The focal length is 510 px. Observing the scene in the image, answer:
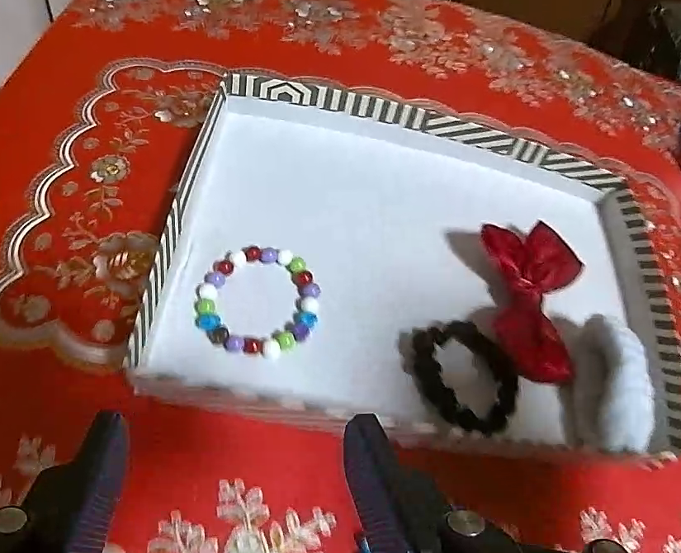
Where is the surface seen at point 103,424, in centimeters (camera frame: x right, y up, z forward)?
(-5.2, -3.3, 10.1)

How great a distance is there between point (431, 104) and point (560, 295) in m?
0.20

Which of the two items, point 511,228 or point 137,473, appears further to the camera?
point 511,228

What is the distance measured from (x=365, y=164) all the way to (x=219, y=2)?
0.27 metres

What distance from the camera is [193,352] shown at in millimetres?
252

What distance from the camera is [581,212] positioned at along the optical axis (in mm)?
387

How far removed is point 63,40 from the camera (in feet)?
1.29

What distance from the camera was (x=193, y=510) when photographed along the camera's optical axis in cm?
21.2

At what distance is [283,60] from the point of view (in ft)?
1.38

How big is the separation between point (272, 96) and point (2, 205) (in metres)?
0.20

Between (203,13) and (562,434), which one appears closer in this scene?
(562,434)

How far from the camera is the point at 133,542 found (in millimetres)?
196

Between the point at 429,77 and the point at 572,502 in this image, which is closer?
the point at 572,502

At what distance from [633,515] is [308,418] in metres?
0.23

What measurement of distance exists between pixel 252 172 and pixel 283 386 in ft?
0.49

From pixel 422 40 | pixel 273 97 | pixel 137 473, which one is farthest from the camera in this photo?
pixel 422 40

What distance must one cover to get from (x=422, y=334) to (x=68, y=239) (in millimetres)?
214

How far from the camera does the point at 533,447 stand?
25.3 centimetres

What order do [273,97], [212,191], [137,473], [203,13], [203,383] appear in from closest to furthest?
[137,473] → [203,383] → [212,191] → [273,97] → [203,13]

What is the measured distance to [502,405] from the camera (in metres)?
0.26

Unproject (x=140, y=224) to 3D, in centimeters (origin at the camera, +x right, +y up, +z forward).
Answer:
(-12.0, 3.3, 29.2)

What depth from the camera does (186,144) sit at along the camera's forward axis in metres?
0.34

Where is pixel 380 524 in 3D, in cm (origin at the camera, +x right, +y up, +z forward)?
(0.9, -4.7, 8.9)
